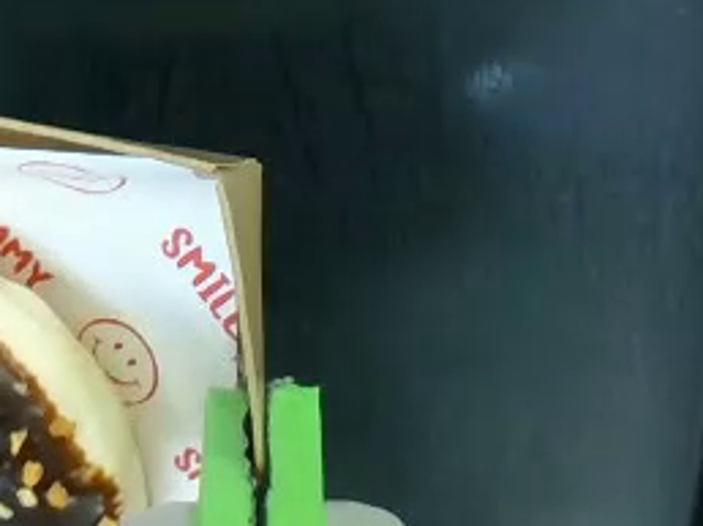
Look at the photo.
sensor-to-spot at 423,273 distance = 10.4 inches
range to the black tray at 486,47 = 9.5 inches
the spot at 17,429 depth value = 5.5 inches
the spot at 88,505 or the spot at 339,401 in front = the spot at 88,505
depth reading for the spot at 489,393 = 10.9 inches
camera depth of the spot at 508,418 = 11.0 inches
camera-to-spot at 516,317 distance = 10.5 inches
